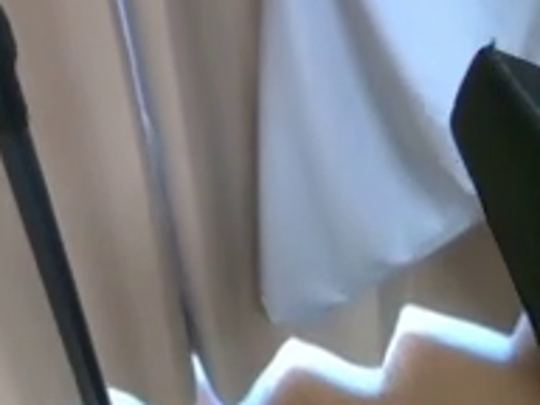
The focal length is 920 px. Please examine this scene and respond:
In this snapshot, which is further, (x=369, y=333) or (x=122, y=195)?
(x=369, y=333)

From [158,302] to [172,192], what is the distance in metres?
0.177

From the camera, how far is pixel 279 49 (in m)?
0.777

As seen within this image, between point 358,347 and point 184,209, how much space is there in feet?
1.316

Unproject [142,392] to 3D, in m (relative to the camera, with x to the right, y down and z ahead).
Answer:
(-0.173, 0.251, 1.240)

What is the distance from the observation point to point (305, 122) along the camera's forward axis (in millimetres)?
823

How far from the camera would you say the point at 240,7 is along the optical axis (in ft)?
2.810

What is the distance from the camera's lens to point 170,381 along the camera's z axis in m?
1.204

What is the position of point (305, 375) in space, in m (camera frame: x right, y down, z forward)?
(0.039, 0.231, 1.308)

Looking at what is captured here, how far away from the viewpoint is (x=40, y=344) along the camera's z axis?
3.659 ft

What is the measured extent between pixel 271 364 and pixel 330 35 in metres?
0.671

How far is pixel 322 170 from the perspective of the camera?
86.4 cm

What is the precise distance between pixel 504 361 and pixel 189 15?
713mm

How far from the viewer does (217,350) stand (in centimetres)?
118.5

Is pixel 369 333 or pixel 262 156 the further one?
pixel 369 333

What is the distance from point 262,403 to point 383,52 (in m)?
0.706

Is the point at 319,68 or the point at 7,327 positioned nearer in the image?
the point at 319,68

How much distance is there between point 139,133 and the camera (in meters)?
0.891

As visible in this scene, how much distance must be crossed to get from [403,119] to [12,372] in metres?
0.600

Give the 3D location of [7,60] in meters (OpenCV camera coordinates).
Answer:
(-0.142, -0.077, 0.482)

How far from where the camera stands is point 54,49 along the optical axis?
2.712 ft
